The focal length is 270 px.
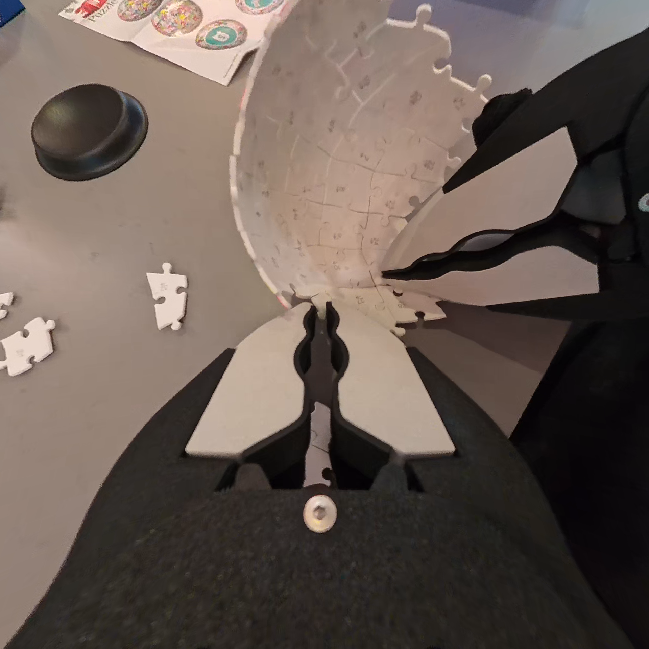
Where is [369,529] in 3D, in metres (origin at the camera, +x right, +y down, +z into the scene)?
(0.008, 0.035, 0.047)

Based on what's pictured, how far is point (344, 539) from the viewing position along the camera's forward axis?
0.046 meters

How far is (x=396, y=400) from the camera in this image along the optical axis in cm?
7.6

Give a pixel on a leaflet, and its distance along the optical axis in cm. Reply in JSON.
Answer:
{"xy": [182, 31], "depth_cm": 24.4}

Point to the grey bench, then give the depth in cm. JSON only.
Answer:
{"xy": [105, 224], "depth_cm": 19.5}

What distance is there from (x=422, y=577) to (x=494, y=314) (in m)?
0.153

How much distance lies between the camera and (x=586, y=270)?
10.4 cm

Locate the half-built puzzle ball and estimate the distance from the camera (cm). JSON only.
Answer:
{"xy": [337, 182], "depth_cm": 14.5}

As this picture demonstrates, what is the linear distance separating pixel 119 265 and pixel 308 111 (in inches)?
6.24

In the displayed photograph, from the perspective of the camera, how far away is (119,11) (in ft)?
0.849

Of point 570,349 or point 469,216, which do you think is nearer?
point 469,216

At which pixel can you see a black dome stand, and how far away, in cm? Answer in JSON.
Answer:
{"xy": [88, 131], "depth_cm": 20.3}

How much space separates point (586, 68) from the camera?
0.079 meters

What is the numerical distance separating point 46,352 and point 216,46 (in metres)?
0.279

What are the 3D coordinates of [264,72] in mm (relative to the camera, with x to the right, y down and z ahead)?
(-19, -82, 89)

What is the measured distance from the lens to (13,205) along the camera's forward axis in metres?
0.205

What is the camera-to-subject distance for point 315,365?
0.159 meters

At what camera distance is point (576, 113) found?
0.085m

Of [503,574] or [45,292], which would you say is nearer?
[503,574]

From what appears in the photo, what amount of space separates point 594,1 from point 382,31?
0.275 meters
